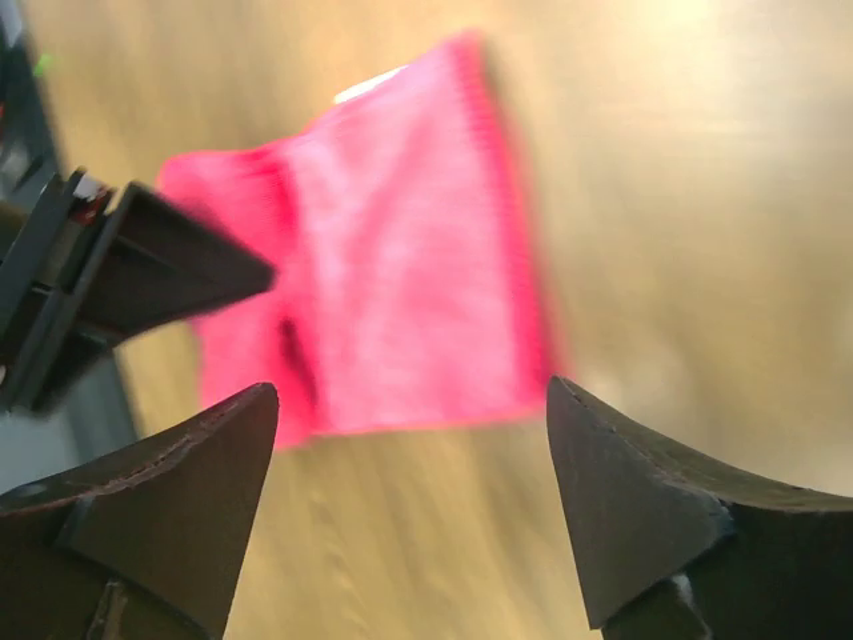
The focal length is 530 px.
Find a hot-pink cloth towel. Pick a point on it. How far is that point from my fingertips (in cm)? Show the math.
Where the fingertips would meet: at (410, 392), depth ~ 14.9 cm
Hot-pink cloth towel: at (397, 320), depth ~ 24.4 cm
Ahead = object depth - fingertip depth = 24.4 - 14.9 = 9.5 cm
Right of the fingertips ~ -0.9 cm
Down from the fingertips ~ -2.1 cm
Straight-line distance = sqrt(ahead**2 + right**2 + down**2) = sqrt(9.5**2 + (-0.9)**2 + (-2.1)**2) = 9.8 cm
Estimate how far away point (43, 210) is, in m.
0.204
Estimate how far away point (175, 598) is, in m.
0.090
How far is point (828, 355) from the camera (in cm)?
15.8
